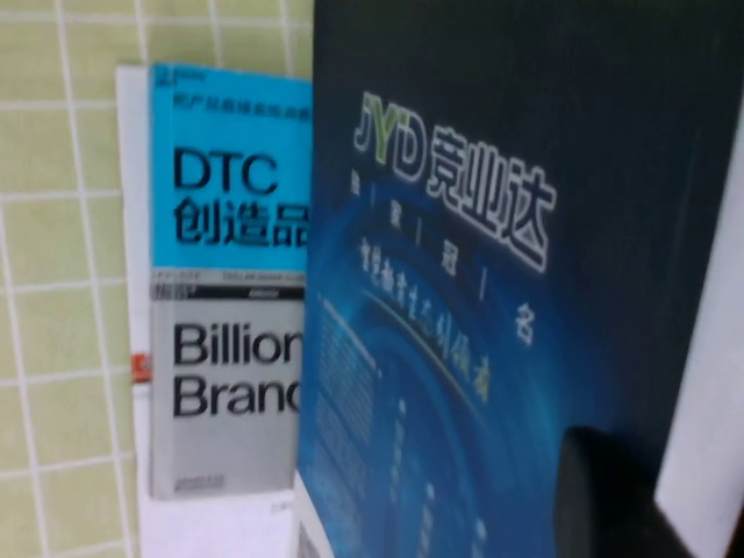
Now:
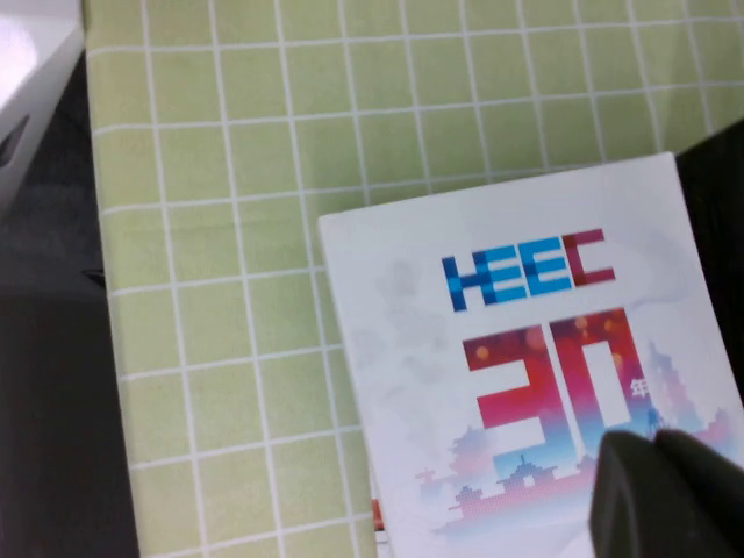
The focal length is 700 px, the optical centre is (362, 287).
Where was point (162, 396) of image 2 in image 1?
out of view
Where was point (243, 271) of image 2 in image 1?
out of view
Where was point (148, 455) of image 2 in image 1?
out of view
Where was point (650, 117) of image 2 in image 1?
out of view
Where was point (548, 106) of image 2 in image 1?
out of view
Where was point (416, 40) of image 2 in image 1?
out of view
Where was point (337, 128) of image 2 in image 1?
out of view
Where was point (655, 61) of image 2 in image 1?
out of view
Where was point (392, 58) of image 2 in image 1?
out of view
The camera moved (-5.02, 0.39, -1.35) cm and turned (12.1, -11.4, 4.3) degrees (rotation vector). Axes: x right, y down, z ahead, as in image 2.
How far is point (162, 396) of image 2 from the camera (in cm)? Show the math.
Same point in image 1: out of view, so can't triangulate
Depth by eye ≈ 40.2 cm
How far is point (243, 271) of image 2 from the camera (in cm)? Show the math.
Same point in image 1: out of view, so can't triangulate
Depth by eye ≈ 42.4 cm
